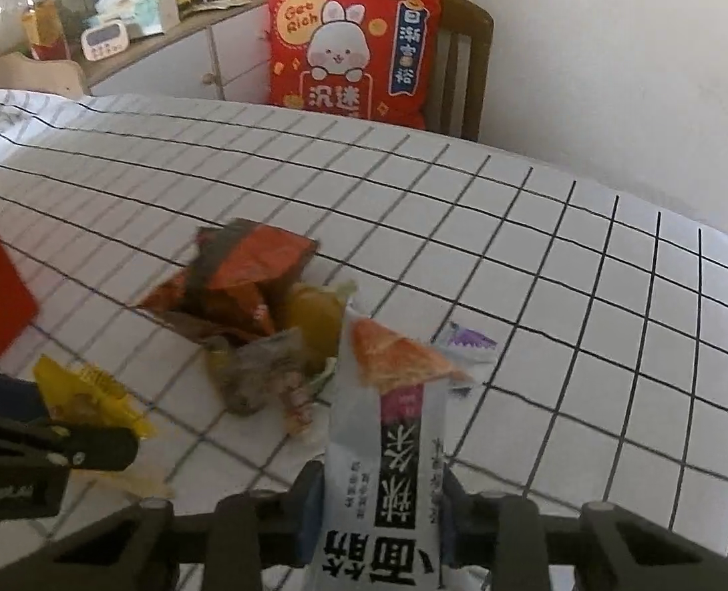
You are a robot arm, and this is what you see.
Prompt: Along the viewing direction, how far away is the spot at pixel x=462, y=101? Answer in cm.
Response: Roughly 94.9 cm.

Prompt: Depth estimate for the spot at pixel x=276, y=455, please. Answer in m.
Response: Estimated at 0.222 m.

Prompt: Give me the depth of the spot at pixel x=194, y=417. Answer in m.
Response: 0.238 m from the camera.

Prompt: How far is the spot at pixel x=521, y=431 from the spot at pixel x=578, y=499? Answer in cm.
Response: Close to 4.4 cm.

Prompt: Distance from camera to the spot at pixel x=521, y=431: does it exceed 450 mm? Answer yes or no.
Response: no

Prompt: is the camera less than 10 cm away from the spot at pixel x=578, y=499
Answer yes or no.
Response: no

